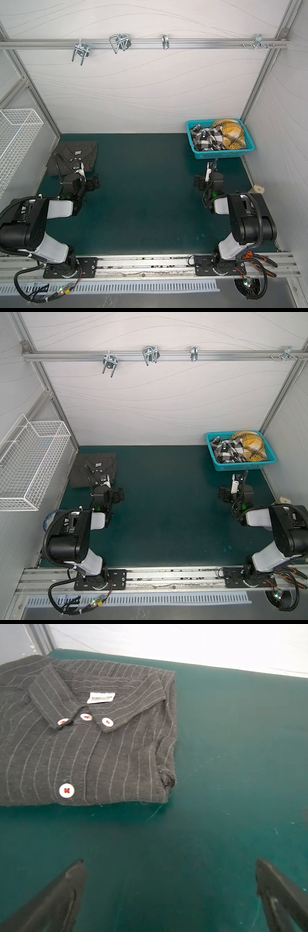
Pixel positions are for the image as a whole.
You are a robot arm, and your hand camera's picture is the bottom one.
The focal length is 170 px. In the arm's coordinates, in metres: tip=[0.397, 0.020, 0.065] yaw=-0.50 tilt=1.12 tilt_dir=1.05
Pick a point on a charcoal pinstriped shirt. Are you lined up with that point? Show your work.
Charcoal pinstriped shirt: at (6, 744)
Spot straight below the gripper: (166, 886)
Error right in the picture ≈ -0.153 m
Error up in the picture ≈ 0.105 m
Picture right, in the arm's axes = (cos(yaw), sin(yaw)) = (cos(-0.50), sin(-0.50)) = (0.878, -0.479)
Picture up, in the arm's axes = (-sin(yaw), cos(yaw)) = (0.479, 0.878)
Move = error right × picture right + error up × picture up = -0.153 × (0.878, -0.479) + 0.105 × (0.479, 0.878) = (-0.084, 0.165) m
Goal = tip + move = (0.397, 0.020) + (-0.084, 0.165) = (0.313, 0.185) m
Length of the move = √((-0.084)² + 0.165²) = 0.185 m
Lined up (within 0.02 m)? 0.185 ≥ 0.02, so no
